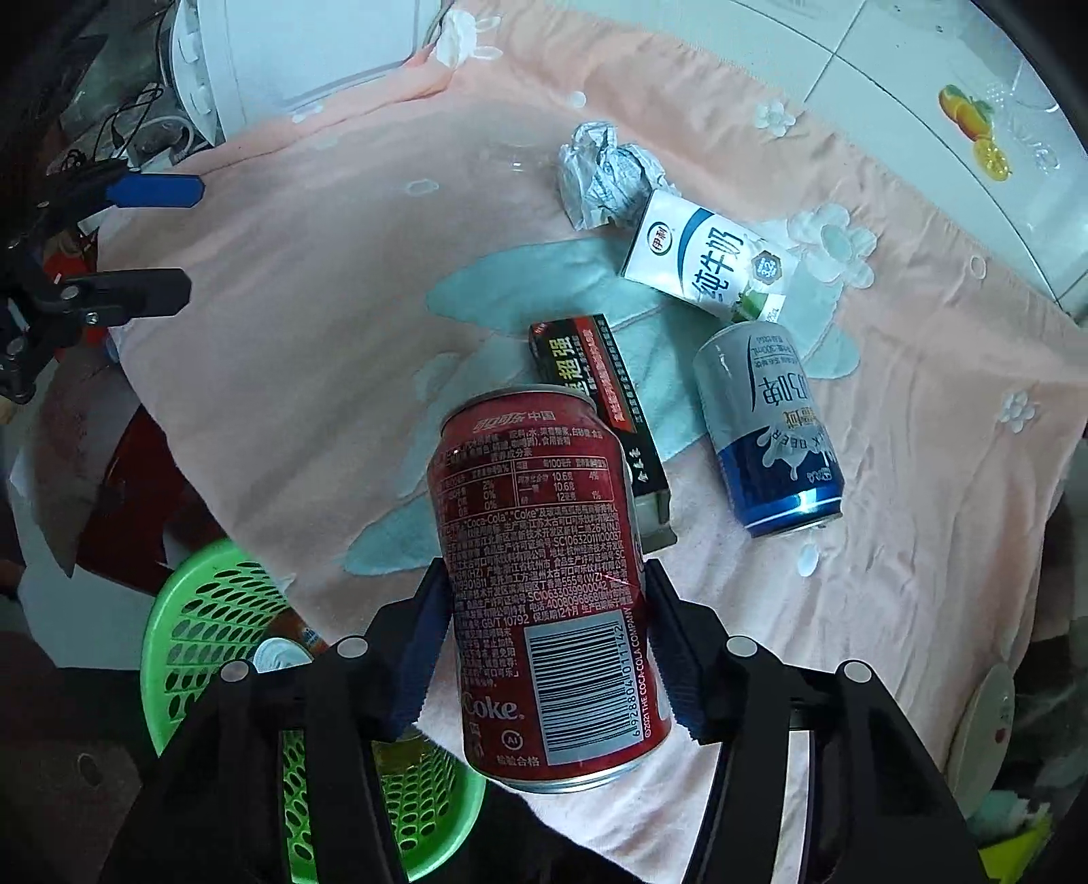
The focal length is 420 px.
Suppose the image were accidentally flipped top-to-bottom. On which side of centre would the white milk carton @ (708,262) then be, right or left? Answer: right
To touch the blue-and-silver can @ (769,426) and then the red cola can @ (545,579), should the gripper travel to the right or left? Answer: left
